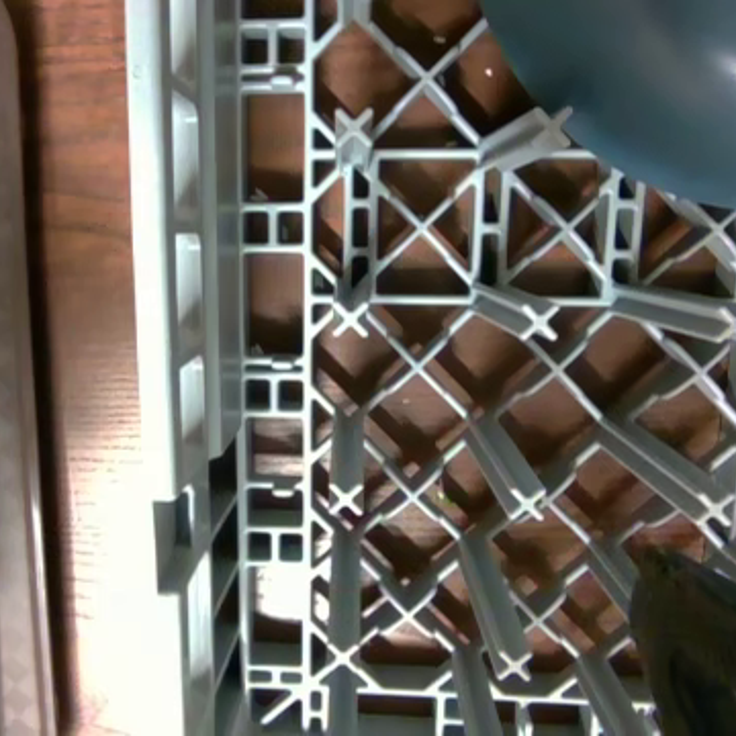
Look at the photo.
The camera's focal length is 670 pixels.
**Question:** Looking at this frame, should the TCP go left to align with the large dark blue bowl seen at (714, 103)? Return a boolean.
**Answer:** false

**Question:** How far forward along the approach axis does the large dark blue bowl seen at (714, 103) sit relative to the gripper's fingertips (centimetres)?
**Answer:** Estimated 11.3 cm.

**Question:** Seen from my wrist camera, is the large dark blue bowl seen at (714, 103) above or below my line, and how far (centimetres)?
**Answer:** Around 6.2 cm up, I think.

